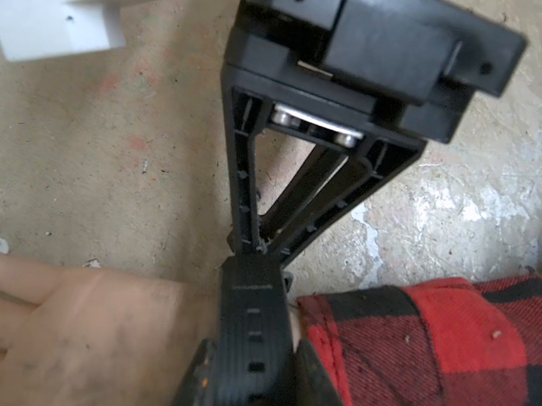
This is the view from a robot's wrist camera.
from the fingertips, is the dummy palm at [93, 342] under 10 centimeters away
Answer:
yes
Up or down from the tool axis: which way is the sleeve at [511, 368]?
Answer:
down
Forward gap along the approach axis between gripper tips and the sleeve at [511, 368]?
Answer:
12 millimeters
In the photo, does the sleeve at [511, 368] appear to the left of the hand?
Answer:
no
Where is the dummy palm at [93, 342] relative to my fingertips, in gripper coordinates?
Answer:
left 64 millimeters, down 27 millimeters, forward 26 millimeters
